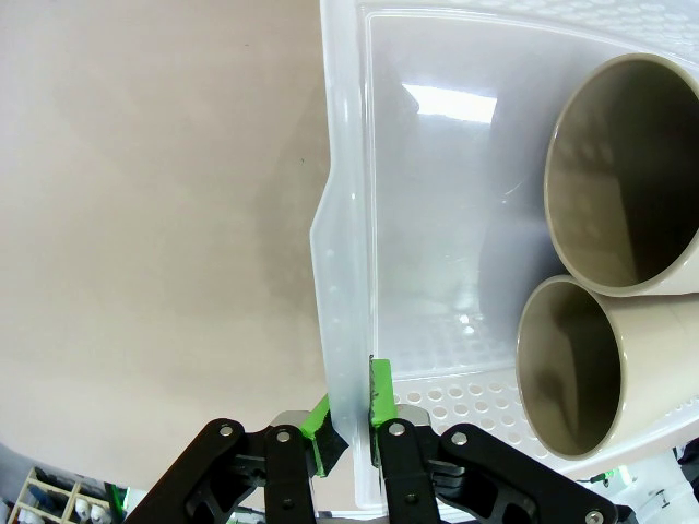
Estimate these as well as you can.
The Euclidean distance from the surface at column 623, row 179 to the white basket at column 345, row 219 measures 15.8 cm.
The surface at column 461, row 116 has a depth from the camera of 15.3 cm.
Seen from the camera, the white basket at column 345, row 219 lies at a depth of 9.2 cm.
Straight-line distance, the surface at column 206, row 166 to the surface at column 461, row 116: 11.0 cm.
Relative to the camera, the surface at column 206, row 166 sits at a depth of 15.9 cm.
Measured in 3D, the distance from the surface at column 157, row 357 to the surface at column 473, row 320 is 18.3 cm.
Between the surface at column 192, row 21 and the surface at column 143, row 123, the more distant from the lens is the surface at column 143, row 123.
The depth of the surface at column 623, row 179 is 16.2 cm.
